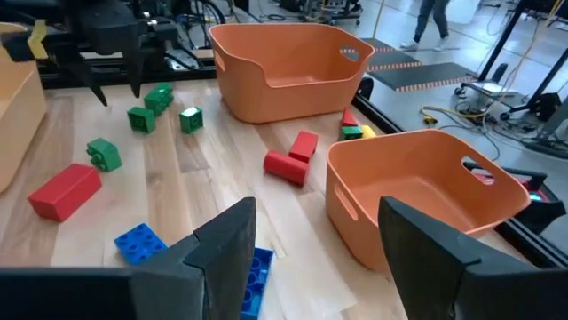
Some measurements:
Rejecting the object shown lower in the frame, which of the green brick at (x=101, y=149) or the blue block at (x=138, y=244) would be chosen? The green brick.
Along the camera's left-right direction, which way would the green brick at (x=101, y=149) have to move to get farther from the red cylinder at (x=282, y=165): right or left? Left.
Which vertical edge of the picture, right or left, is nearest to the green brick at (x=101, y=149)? Left.
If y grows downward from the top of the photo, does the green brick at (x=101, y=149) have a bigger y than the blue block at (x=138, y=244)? No.
